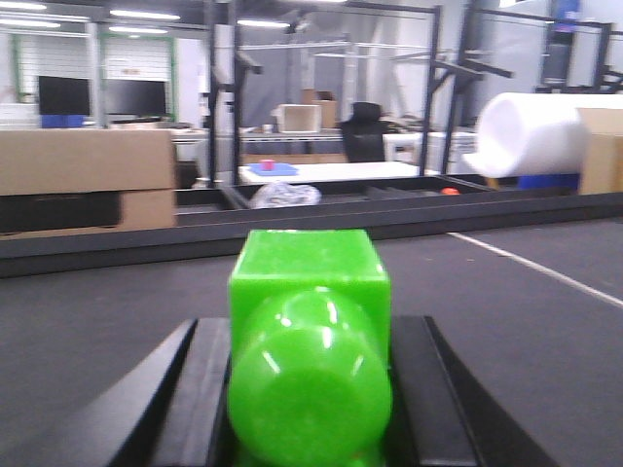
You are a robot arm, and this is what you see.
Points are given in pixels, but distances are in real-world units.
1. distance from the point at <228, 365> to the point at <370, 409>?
About 3.2cm
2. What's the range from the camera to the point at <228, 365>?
About 10.3cm
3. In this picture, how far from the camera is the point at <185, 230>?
About 100.2cm
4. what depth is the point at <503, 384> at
About 67.0cm
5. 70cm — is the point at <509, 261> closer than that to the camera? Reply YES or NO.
NO
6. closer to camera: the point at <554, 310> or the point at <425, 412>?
The point at <425, 412>
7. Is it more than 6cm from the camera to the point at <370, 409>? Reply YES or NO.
YES
